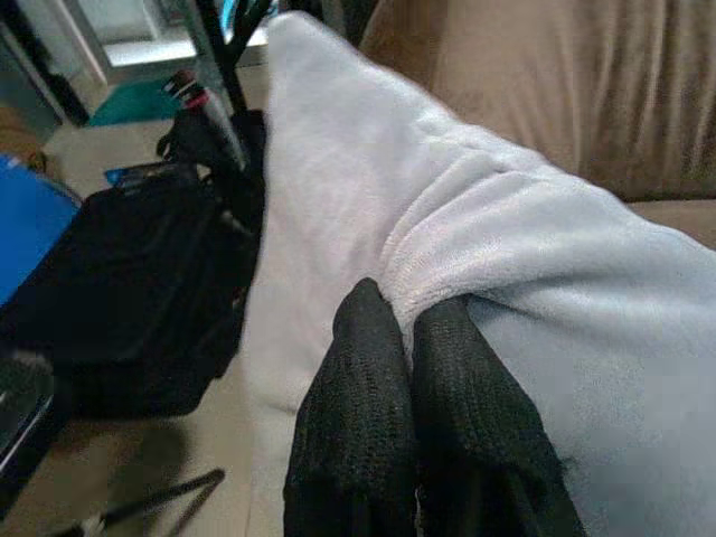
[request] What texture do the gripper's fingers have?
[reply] Ribbed, knit-like
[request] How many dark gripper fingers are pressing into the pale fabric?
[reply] Two
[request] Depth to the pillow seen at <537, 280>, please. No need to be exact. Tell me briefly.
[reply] Approximately 0.09 metres.
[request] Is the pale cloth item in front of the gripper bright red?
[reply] No, it's whitish grey
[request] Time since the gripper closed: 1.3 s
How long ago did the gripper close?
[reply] The gripper closed 1.3 s ago.
